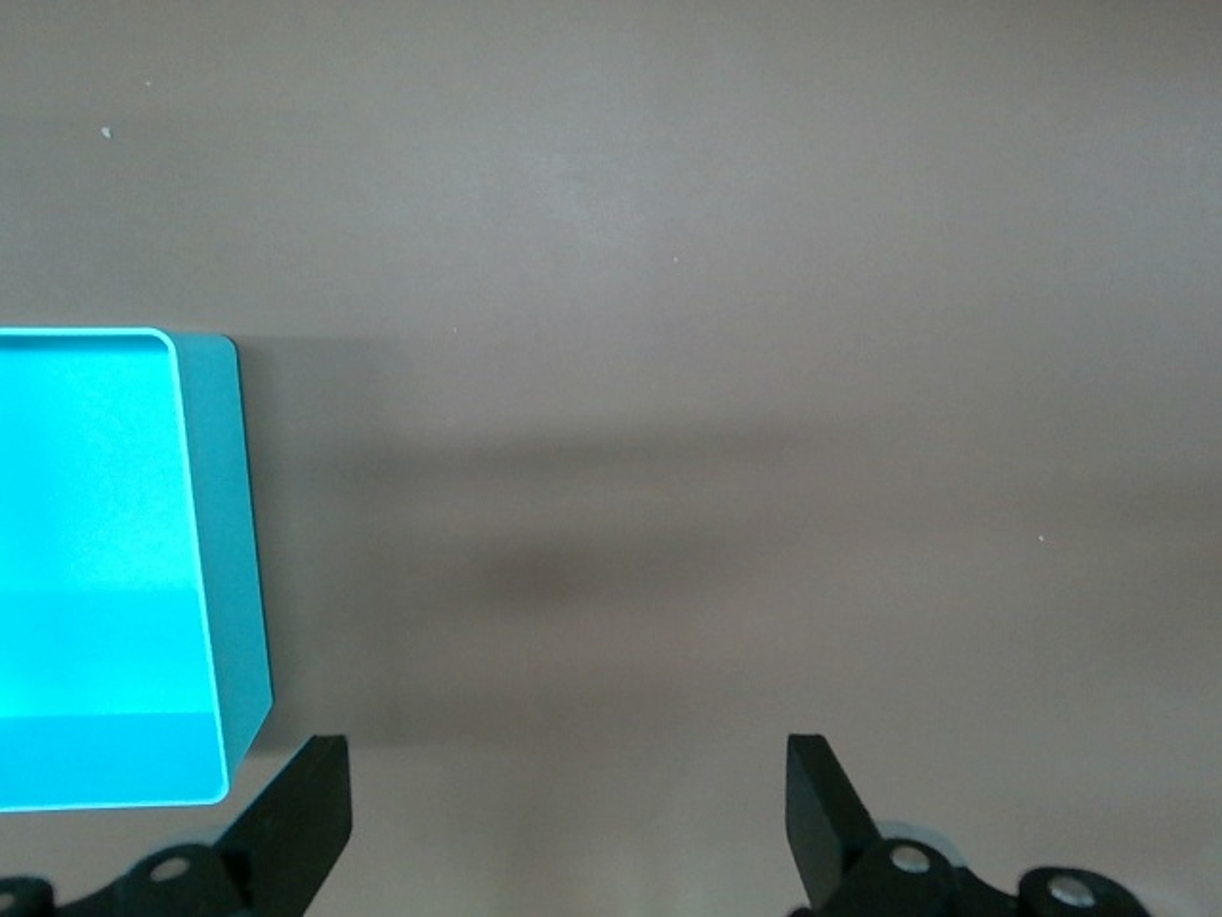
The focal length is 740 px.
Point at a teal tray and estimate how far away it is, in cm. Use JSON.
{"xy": [134, 673], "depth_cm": 59.0}
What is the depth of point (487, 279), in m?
0.531
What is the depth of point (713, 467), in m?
0.572
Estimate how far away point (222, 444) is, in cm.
50.5
